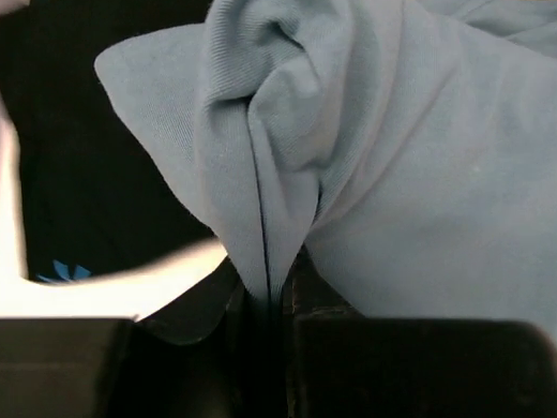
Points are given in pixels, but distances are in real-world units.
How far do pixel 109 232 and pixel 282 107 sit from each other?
0.808 ft

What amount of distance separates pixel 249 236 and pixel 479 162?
0.392 ft

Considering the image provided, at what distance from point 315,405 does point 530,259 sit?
18.2cm

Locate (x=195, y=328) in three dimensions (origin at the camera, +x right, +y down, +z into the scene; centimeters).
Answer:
(-1.4, 2.1, 7.4)

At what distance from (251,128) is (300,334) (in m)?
0.078

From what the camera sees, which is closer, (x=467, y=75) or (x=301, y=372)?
(x=301, y=372)

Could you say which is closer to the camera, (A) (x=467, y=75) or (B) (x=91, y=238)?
(A) (x=467, y=75)

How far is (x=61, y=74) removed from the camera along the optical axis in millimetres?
333

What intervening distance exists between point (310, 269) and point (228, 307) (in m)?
0.032

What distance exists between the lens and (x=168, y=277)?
32.6cm

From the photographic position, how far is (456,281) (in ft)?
0.574

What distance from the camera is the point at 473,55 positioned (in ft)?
0.587

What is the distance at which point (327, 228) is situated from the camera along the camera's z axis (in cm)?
15.6

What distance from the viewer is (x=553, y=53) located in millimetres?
200

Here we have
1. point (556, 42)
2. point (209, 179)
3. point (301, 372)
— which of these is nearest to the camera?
point (301, 372)

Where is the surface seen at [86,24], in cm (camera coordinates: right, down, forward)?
(-15.4, -14.8, 33.6)

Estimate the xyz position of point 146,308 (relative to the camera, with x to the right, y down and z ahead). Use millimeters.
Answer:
(-103, 78, 332)

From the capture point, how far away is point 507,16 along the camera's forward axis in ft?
0.681

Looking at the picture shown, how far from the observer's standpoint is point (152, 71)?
12.5 centimetres

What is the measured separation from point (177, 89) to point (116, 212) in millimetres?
215

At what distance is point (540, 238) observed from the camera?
180 millimetres

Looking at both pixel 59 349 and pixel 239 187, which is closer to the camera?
pixel 59 349

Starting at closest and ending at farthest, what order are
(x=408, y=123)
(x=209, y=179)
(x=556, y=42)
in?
1. (x=209, y=179)
2. (x=408, y=123)
3. (x=556, y=42)
